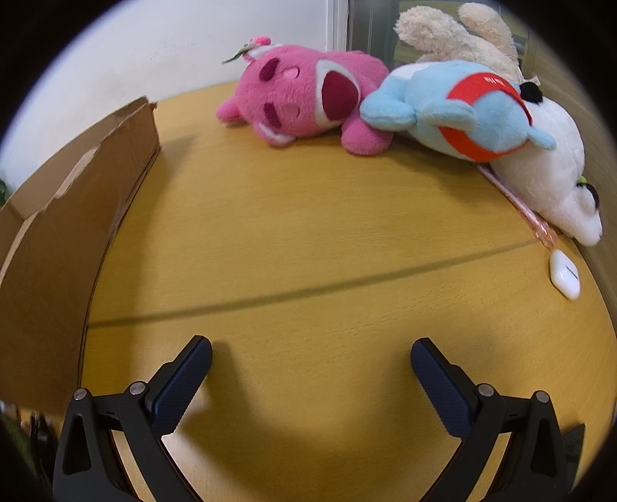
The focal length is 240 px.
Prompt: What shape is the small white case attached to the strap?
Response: A rounded rectangle

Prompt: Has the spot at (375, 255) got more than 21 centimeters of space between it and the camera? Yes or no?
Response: No.

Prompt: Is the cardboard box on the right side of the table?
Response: No, the cardboard box is on the left side.

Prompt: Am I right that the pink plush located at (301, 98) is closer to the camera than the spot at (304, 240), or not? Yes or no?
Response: No.

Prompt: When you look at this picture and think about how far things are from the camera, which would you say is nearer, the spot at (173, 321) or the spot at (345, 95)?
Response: Going with the spot at (173, 321).

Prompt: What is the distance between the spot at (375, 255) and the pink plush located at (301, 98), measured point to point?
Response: Just about 15.4 centimeters.

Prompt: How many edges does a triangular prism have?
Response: Nine

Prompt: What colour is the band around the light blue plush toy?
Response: Red

